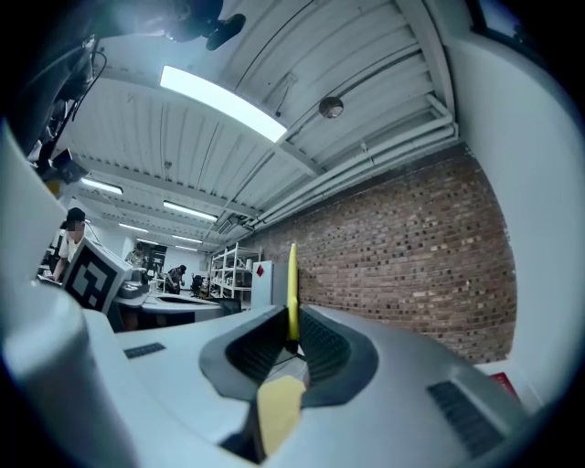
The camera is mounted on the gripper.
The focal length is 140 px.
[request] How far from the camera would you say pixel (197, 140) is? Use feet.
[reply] 4.4 feet.
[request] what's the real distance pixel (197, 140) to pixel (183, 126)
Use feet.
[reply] 0.8 feet.
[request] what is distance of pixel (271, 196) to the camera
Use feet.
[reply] 8.7 feet.
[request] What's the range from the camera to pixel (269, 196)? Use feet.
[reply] 8.6 feet.
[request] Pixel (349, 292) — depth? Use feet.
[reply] 4.9 feet.
